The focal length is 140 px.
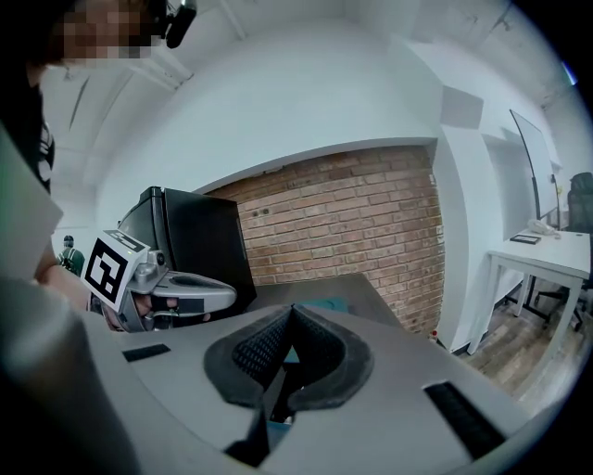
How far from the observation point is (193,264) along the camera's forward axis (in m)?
0.345

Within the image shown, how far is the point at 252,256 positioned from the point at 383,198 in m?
0.845

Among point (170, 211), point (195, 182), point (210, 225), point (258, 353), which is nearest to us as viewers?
point (258, 353)

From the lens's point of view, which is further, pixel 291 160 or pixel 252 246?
pixel 252 246

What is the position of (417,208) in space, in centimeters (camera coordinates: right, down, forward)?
(70.4, -15.1, 64.8)

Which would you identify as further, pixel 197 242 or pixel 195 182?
pixel 195 182

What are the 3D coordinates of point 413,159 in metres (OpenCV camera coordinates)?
(0.708, -0.451, 0.627)

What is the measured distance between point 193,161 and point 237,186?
14.16 inches

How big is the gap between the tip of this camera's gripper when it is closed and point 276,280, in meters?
0.771

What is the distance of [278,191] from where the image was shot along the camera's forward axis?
79.6 centimetres

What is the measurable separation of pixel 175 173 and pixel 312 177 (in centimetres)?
96.9

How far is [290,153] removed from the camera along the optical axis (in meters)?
0.629

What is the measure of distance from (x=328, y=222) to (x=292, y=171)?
0.361 m

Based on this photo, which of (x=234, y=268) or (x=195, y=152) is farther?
(x=195, y=152)

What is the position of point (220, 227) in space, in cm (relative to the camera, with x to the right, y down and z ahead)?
(-27.7, -2.5, 48.7)

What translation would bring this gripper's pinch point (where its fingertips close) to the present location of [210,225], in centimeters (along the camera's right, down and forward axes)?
(-28.2, -8.3, 33.1)

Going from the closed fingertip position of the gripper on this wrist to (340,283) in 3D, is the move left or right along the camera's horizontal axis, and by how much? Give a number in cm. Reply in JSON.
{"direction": "right", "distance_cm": 23.5}

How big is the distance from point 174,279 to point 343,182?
79.8 cm

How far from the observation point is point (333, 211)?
746 millimetres

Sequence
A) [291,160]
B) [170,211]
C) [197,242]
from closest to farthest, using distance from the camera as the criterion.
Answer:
[170,211] → [197,242] → [291,160]

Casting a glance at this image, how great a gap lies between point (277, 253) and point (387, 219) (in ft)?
2.169

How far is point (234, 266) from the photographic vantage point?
52.6 cm

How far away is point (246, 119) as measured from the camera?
0.658 meters

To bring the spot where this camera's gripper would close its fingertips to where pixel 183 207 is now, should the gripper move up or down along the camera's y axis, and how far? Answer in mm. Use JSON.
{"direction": "up", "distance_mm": 132}

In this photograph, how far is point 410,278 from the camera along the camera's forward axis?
67.7cm

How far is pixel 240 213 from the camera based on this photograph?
853mm

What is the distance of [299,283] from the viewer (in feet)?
2.539
